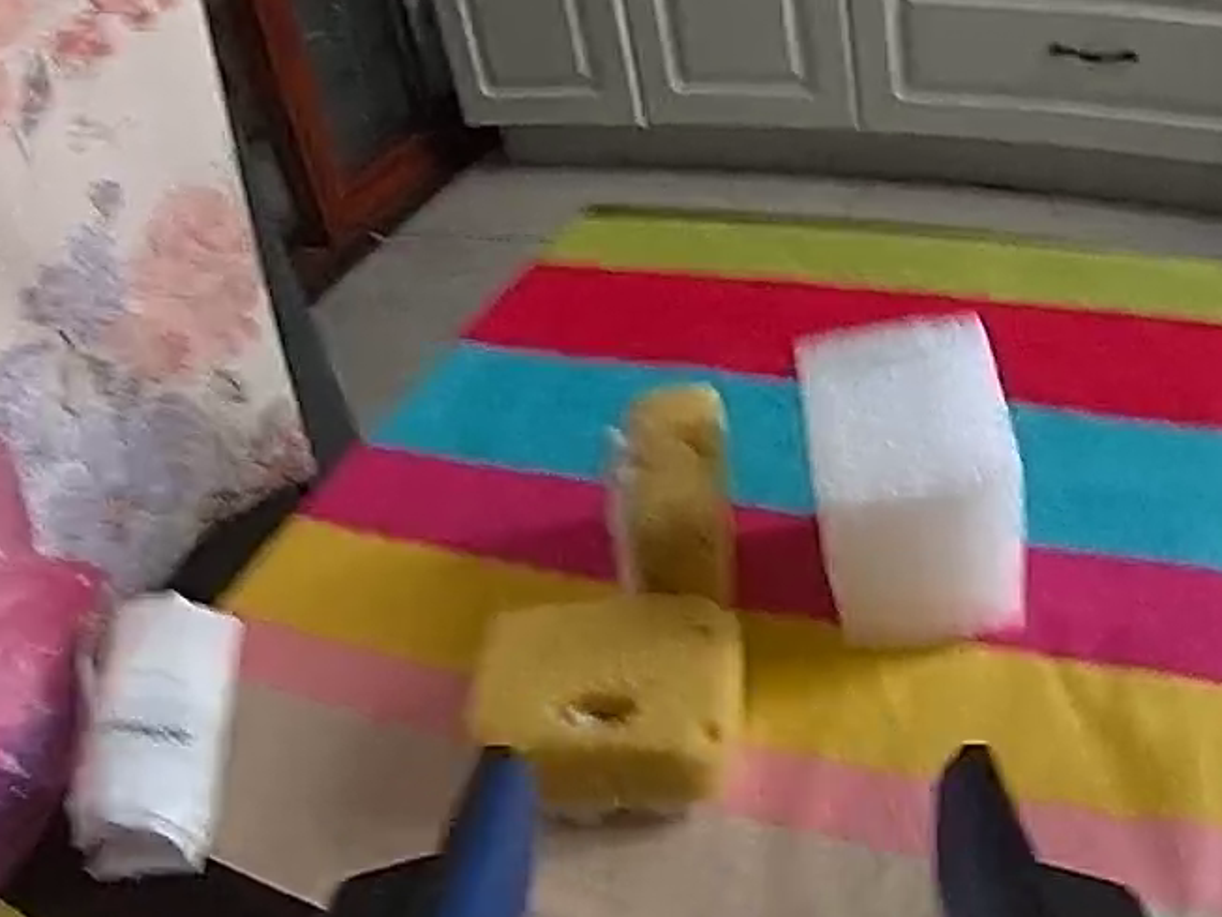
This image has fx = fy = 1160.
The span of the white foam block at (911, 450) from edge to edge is 5.1 cm.
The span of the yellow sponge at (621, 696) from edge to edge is 6.8 cm.
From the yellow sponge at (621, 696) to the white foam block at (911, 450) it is 9.4 cm.
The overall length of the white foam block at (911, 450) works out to 8.6 cm.
